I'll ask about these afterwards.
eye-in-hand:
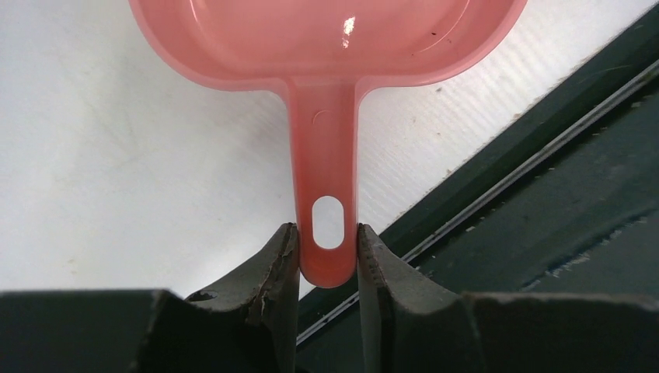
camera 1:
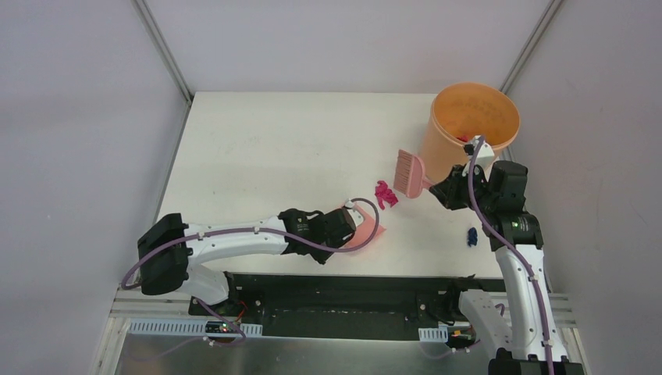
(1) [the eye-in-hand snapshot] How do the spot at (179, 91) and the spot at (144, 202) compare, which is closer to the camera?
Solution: The spot at (179, 91), it seems.
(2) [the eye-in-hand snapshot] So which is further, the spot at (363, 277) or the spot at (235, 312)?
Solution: The spot at (363, 277) is the farther one.
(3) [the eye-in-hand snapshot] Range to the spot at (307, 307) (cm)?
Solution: Estimated at 25.3 centimetres.
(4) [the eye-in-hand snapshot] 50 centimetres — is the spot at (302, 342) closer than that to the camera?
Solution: Yes
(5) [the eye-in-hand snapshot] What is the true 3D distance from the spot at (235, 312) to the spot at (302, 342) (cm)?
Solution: Roughly 24.9 centimetres.
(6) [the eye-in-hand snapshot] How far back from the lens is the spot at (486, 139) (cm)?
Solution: 18.3 centimetres from the camera.
